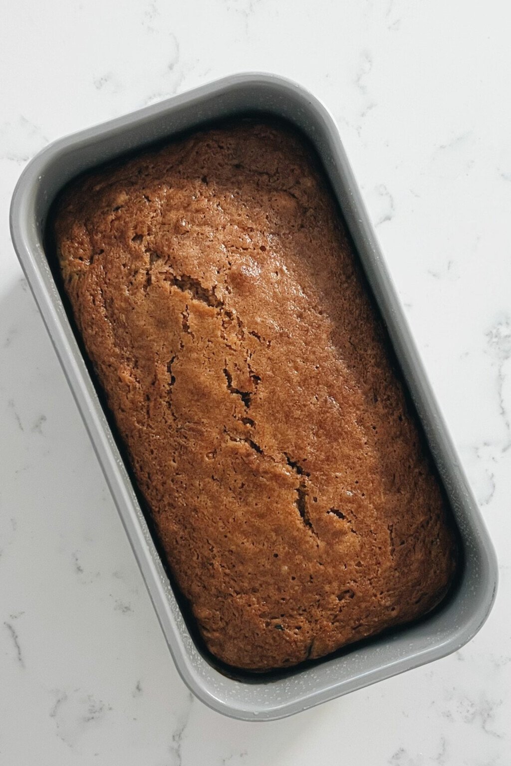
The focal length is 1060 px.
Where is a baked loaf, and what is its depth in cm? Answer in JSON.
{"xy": [254, 395], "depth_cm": 42.1}
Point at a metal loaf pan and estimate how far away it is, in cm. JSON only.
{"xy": [107, 450], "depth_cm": 40.6}
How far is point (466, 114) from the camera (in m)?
0.482
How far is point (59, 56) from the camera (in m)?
0.467
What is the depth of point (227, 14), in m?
0.471
